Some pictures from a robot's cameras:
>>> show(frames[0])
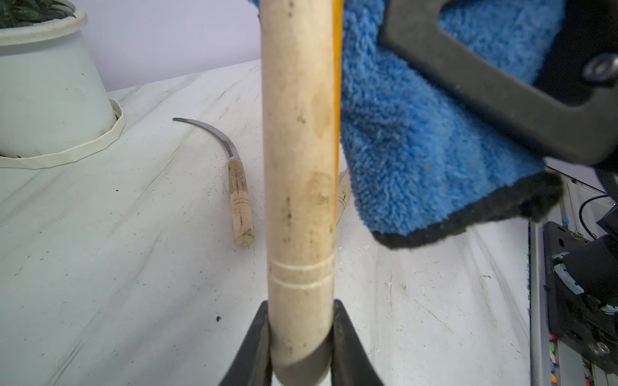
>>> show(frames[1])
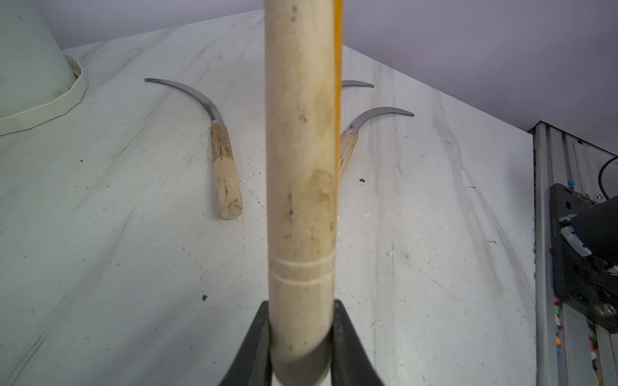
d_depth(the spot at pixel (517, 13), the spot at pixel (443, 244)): 0.16 m.
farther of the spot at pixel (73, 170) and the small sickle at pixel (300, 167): The spot at pixel (73, 170).
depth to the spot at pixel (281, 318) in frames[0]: 0.07 m.
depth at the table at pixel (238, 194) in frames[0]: 0.27 m.
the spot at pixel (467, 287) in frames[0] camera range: 0.26 m.
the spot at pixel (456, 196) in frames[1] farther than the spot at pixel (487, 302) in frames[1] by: 0.08 m.
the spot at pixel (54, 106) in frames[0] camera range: 0.25 m.
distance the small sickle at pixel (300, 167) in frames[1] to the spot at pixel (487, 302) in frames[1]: 0.27 m.
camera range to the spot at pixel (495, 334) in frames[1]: 0.20 m.
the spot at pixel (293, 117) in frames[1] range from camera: 0.05 m.
